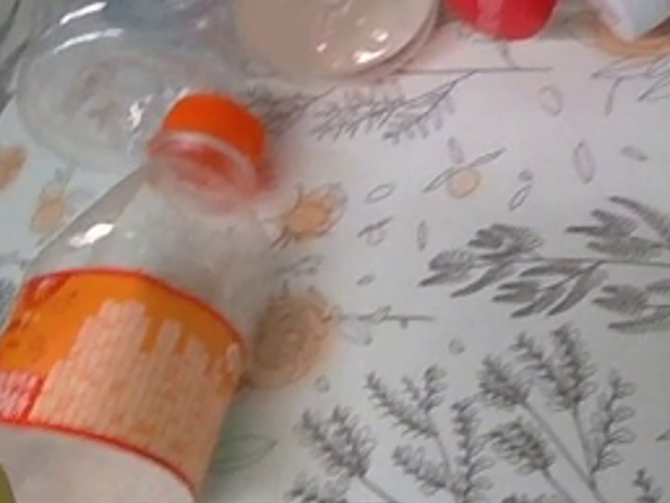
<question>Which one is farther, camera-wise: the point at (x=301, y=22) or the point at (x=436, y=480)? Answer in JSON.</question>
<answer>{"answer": "point at (x=301, y=22)"}</answer>
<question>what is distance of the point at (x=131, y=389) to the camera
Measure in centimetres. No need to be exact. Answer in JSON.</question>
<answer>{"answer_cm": 24}</answer>
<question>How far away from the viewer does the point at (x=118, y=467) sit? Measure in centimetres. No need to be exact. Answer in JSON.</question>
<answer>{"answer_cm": 24}</answer>
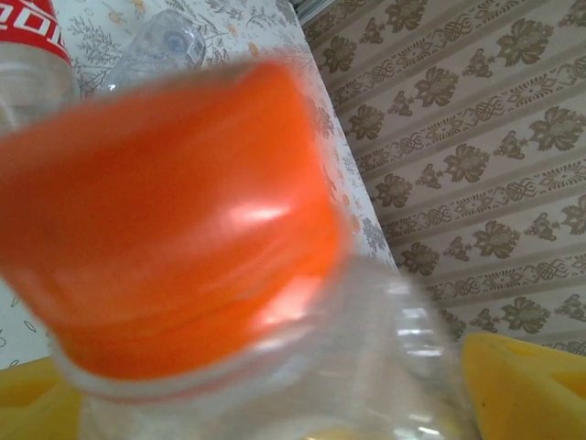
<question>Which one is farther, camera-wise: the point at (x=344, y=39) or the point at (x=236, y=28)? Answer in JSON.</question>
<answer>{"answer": "point at (x=344, y=39)"}</answer>
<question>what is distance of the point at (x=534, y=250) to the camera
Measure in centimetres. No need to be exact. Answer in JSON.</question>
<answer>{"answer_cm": 57}</answer>
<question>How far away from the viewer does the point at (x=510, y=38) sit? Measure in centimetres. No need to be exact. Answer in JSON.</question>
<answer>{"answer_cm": 54}</answer>
